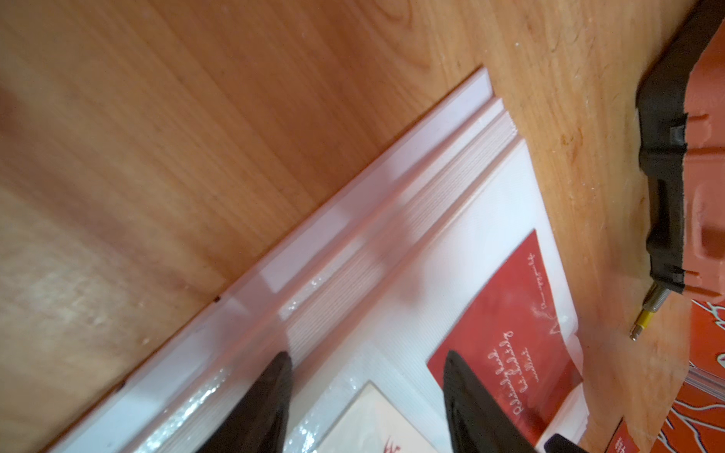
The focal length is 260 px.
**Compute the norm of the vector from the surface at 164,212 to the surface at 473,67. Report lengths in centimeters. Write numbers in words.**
Fourteen centimetres

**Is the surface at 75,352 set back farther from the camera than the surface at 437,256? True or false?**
False

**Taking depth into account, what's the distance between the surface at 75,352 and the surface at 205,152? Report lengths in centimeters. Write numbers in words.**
Seven centimetres

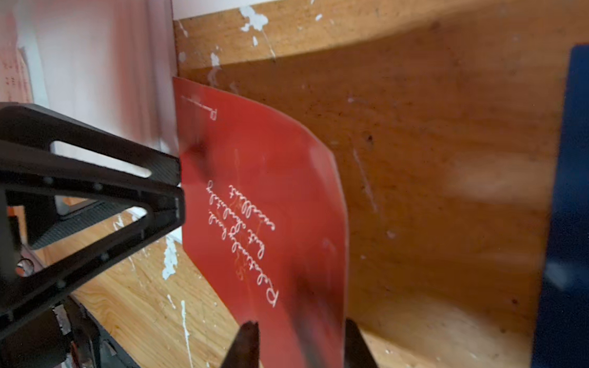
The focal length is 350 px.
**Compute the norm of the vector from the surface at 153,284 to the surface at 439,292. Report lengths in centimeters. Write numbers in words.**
Twenty-one centimetres

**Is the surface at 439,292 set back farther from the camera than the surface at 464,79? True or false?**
True

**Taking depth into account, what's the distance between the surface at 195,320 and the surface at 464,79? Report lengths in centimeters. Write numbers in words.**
Twenty centimetres

